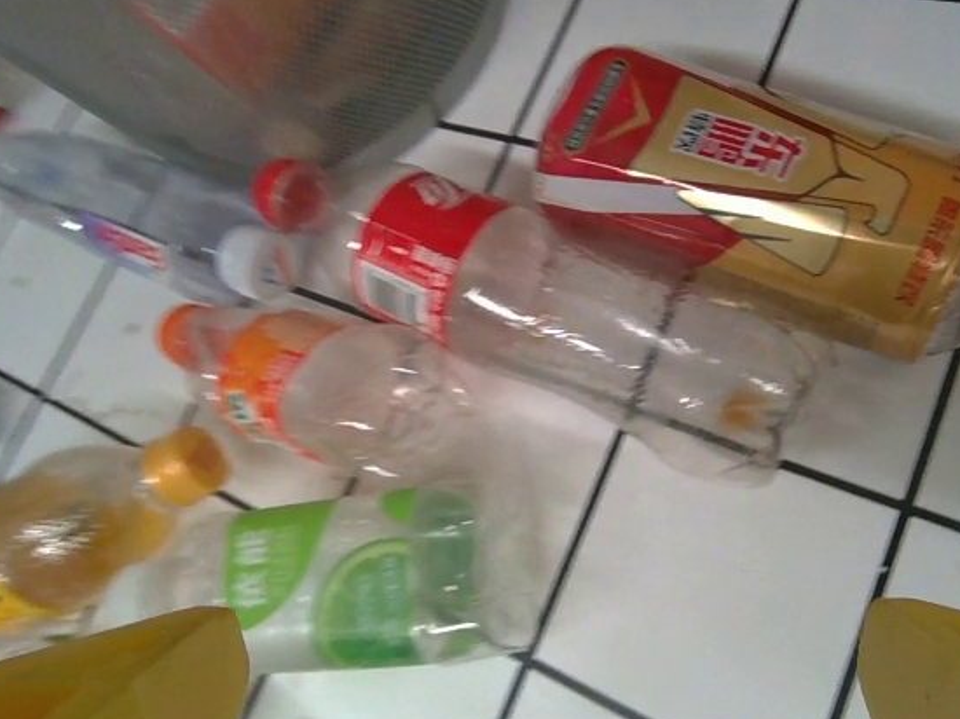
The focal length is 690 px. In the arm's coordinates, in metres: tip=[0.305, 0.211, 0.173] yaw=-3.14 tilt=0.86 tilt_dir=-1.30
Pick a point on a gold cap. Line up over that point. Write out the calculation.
Gold cap: pixel (184, 465)
Going straight down, the gripper lands at: (687, 639)
Offset right in the image ≈ -0.182 m
Offset up in the image ≈ 0.065 m
Image right, in the arm's axes = (cos(yaw), sin(yaw)) = (cos(-3.14), sin(-3.14)) = (-1.000, -0.002)
Image up, in the arm's axes = (-sin(yaw), cos(yaw)) = (0.002, -1.000)
Move = offset right × image right + offset up × image up = -0.182 × (-1.000, -0.002) + 0.065 × (0.002, -1.000) = (0.182, -0.065) m
Goal = tip + move = (0.305, 0.211) + (0.182, -0.065) = (0.487, 0.146) m
Length of the move = √(0.182² + (-0.065)²) = 0.193 m
Already lined up (within 0.02 m)? 0.193 ≥ 0.02, so no
